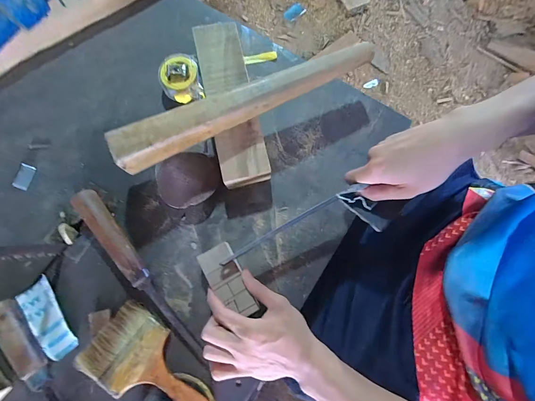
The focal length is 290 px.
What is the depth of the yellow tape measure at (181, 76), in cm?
43.5
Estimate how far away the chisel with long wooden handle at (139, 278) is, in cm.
37.9
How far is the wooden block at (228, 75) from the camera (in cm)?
41.9
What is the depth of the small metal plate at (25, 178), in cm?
42.4
